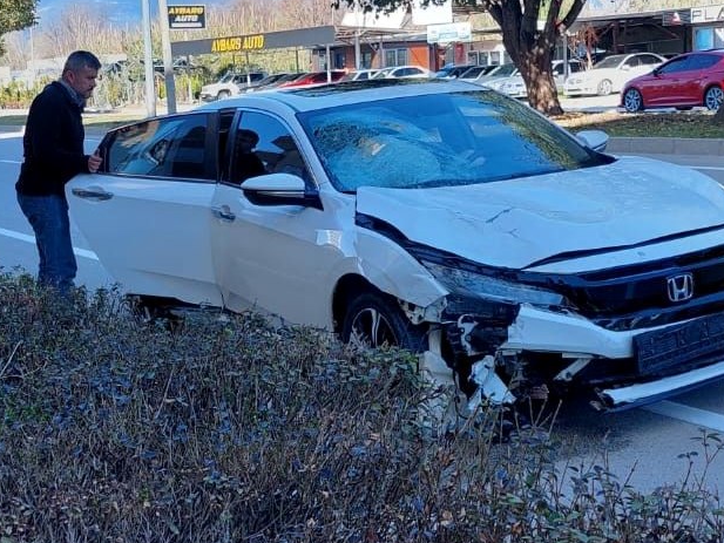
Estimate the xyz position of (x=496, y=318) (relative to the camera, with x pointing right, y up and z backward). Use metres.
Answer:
(0.54, -0.19, -4.56)

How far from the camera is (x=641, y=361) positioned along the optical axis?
4629 millimetres

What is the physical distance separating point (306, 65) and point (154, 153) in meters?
58.6

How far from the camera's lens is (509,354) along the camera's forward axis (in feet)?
15.1

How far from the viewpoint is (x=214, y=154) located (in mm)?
6499

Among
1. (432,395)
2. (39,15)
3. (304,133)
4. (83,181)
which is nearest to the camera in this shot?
(432,395)

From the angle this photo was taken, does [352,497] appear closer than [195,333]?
Yes

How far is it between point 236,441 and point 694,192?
3085mm

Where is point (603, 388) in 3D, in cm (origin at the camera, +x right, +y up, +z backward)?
(99, -48, -467)

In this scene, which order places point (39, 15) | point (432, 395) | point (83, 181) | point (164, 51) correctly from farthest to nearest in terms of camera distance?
point (39, 15)
point (164, 51)
point (83, 181)
point (432, 395)

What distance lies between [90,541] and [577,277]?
8.45 feet

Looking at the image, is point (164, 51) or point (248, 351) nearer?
point (248, 351)

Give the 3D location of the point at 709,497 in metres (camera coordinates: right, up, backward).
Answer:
(0.81, -0.53, -2.68)

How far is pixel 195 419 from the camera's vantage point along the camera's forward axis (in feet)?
11.2

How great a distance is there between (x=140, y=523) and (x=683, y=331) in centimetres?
284

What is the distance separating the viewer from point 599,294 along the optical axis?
4.62 metres

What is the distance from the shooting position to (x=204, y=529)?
8.70 ft

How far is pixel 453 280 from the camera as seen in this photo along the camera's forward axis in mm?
4646

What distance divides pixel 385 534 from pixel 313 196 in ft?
10.0

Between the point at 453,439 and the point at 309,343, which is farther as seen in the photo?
the point at 309,343

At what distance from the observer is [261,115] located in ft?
20.6

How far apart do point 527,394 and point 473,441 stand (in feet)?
4.19

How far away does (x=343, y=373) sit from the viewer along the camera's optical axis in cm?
369
